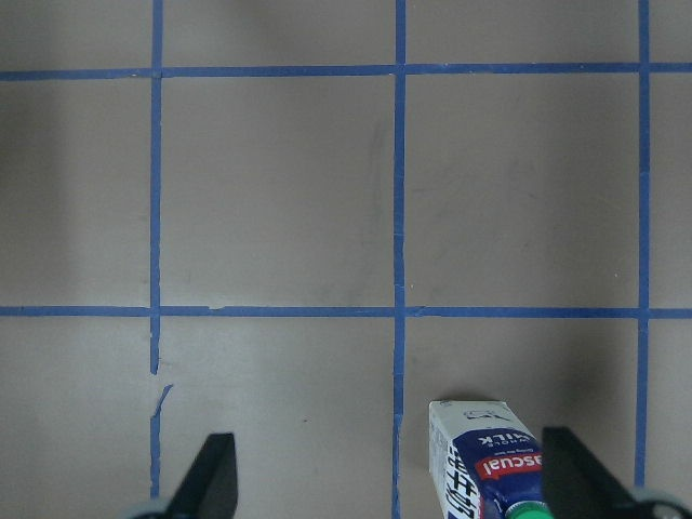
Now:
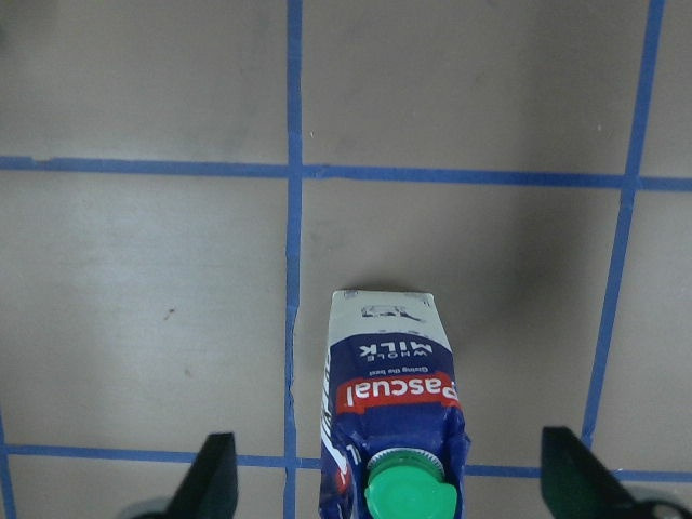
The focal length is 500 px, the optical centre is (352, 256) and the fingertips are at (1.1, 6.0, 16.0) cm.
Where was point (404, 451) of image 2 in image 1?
[529, 503]
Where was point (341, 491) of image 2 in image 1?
out of view
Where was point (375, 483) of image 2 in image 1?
out of view
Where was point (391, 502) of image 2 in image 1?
out of view
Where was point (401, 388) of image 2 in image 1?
[519, 462]
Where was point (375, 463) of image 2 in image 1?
[511, 511]
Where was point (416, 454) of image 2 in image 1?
[537, 504]
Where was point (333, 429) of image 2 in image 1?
[482, 491]
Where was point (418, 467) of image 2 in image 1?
[541, 512]
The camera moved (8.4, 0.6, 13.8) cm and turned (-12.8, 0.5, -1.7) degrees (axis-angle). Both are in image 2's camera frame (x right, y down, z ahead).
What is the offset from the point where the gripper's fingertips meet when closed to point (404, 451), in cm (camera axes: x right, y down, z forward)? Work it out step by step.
In image 1: (529, 503)
Lens distortion: small
With the camera's turn undone = (529, 503) rotated by (12.8, -0.5, 1.7) degrees = (505, 380)
Parallax in x = 505 − 404 = 101 px
Pixels from centre = 505 − 352 = 153 px
Depth = (focal length × move right − pixels from centre × move ahead) / parallax = (500 × 8.4 − 153 × 13.8) / 101 = (4200 − 2111.4) / 101 = 2088.6 / 101 = 20.7 cm
Right of the camera = (x − centre x) × depth / focal length = (404 − 352) × 20.7 / 500 = 2.2 cm
Down from the camera = (y − centre y) × depth / focal length = (451 − 256) × 20.7 / 500 = 8.1 cm
From the fingertips = (right, down, depth) − fingertips = (2.2, 8.1, 20.7) − (1.1, 6.0, 16.0) = (1.1, 2.1, 4.7) cm
Would closing now pinch that exact spot? no
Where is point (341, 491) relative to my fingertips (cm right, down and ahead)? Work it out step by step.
In image 1: out of view, so can't triangulate
Estimated depth ≈ 20.8 cm
Right of the camera = (x − centre x) × depth / focal length = (341 − 352) × 20.8 / 500 = -0.5 cm
Down from the camera = (y − centre y) × depth / focal length = (491 − 256) × 20.8 / 500 = 9.8 cm
From the fingertips = (right, down, depth) − fingertips = (-0.5, 9.8, 20.8) − (1.1, 6.0, 16.0) = (-1.6, 3.8, 4.8) cm
Would closing now pinch that exact spot? no
